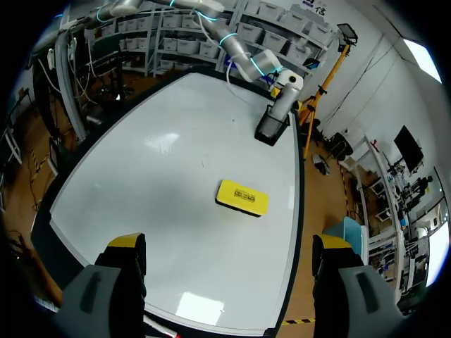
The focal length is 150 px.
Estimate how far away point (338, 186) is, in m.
1.749
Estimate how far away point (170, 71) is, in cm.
182.7
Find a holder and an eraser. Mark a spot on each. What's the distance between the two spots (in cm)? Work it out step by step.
Holder: pixel (272, 127), depth ≈ 41.8 cm
Eraser: pixel (242, 197), depth ≈ 30.4 cm
Gap across the image ≈ 21.3 cm
Depth gap = 41.8 − 30.4 = 11.4 cm
Distance = √(gap across the image² + depth gap²) = √(21.3² + 11.4²) = 24.2 cm
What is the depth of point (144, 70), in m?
1.876
